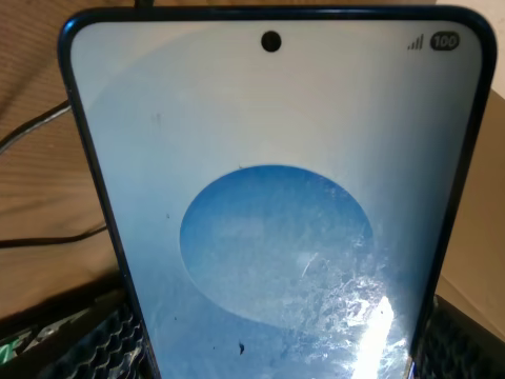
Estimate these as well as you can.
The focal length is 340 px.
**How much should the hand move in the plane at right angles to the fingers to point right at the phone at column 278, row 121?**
0.0 cm to the left and 5.5 cm up, then it's aligned.

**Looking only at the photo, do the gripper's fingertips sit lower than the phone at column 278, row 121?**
Yes.

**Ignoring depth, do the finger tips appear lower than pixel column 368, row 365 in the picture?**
No.

